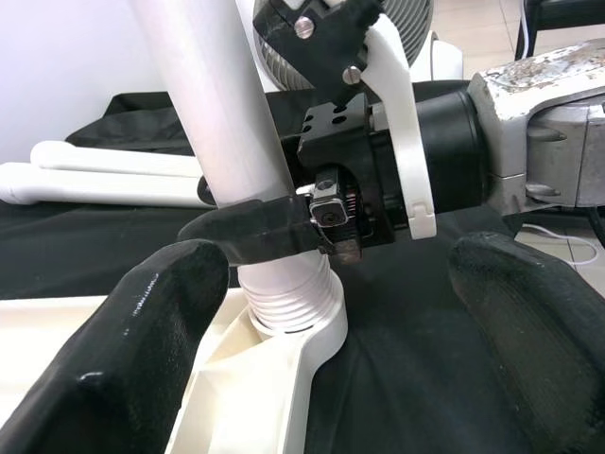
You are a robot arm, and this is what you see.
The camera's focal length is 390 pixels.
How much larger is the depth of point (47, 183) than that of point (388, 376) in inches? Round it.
6
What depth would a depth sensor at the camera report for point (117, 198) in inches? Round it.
13
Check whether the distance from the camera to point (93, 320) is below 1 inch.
No
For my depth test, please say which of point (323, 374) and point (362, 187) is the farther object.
point (323, 374)
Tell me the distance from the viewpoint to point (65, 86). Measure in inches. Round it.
20
